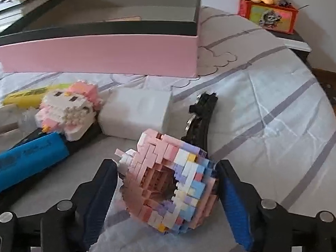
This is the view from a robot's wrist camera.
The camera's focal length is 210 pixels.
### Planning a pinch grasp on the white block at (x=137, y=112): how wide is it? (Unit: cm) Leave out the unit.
5.0

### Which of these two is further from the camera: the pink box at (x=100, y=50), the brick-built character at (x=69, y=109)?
pink box

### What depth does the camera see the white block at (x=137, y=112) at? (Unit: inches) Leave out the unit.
5.9

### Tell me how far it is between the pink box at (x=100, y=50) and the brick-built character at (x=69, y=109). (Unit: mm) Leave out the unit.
92

